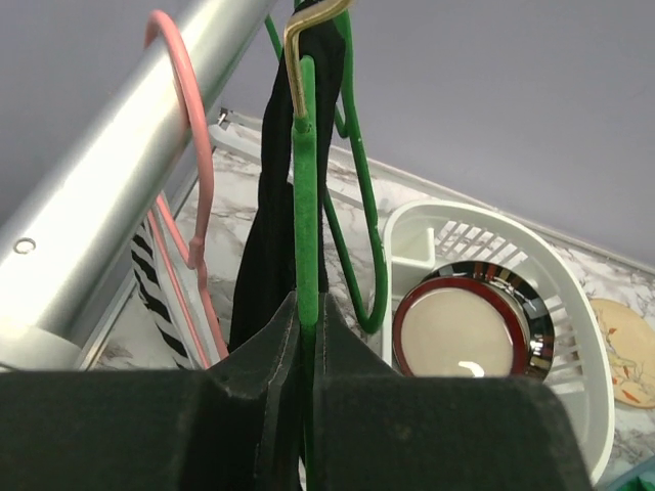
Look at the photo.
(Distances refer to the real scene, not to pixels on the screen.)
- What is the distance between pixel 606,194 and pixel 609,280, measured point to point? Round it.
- Best guess: 20 cm.
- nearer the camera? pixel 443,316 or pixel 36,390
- Pixel 36,390 is closer to the camera.
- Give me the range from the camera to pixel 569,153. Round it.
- I'd say 71 cm.
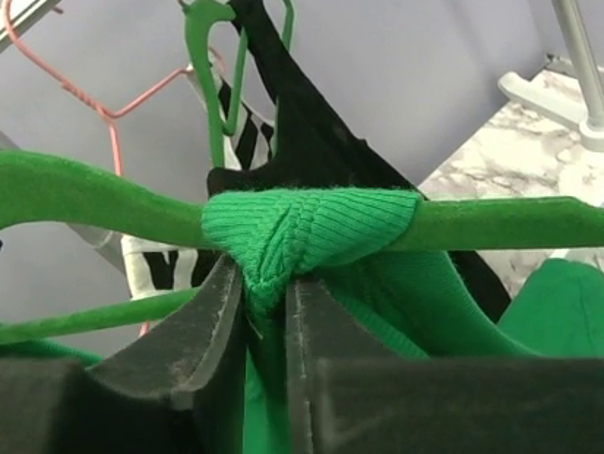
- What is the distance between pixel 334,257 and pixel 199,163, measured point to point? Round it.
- Best guess: 61 cm.
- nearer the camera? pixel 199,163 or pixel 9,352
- Pixel 9,352 is closer to the camera.
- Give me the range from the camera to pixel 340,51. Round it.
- I'd say 73 cm.
